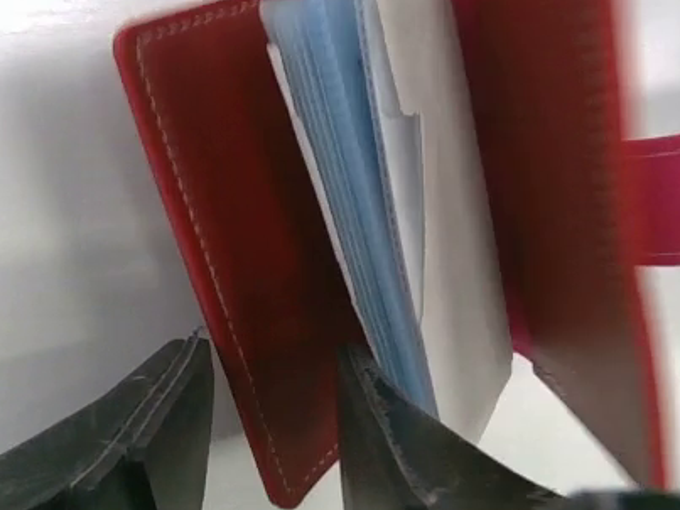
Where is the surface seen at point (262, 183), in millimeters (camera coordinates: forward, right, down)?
(141, -15, -14)

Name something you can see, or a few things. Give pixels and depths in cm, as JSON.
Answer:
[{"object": "pale sheet", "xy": [446, 215], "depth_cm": 13.6}]

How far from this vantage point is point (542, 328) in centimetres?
15.3

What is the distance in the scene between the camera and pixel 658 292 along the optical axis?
230mm

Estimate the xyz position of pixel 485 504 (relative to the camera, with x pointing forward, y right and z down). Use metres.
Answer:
(0.070, 0.014, 0.024)

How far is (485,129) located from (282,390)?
0.065 metres

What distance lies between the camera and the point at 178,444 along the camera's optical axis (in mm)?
116

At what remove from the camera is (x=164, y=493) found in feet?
0.345

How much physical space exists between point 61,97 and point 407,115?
0.229 ft

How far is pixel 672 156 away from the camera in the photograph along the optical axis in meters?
0.121

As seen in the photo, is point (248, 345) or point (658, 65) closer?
point (248, 345)

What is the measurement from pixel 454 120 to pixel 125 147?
0.066m

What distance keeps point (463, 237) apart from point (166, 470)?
0.232 feet

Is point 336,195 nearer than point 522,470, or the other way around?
point 336,195

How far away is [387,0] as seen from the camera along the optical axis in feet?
0.381

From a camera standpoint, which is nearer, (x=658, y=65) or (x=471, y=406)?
(x=471, y=406)

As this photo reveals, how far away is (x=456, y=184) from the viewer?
14.0cm

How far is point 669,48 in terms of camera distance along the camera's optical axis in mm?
209
